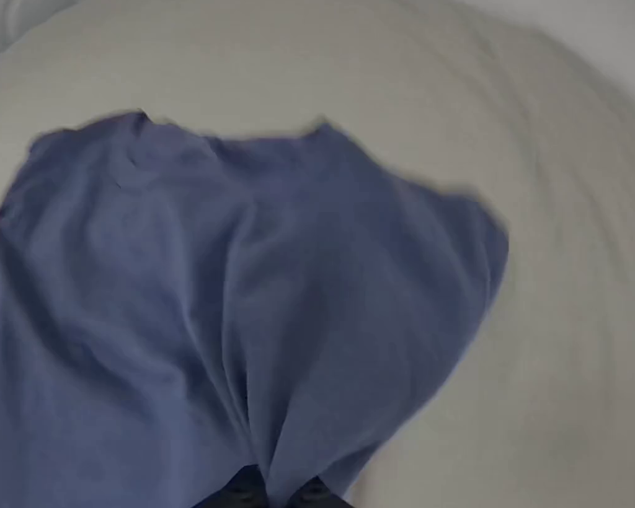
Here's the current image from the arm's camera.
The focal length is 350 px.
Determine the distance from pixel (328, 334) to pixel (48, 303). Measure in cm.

Roughly 17.3 cm.

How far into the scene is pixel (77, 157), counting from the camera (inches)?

Roughly 8.9 in.

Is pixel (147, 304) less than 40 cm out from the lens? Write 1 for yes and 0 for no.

1

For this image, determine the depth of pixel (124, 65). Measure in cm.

Roughly 32.1 cm.

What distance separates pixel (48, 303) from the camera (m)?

Roughly 0.174 m.

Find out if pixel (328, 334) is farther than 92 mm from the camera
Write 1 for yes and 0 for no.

1

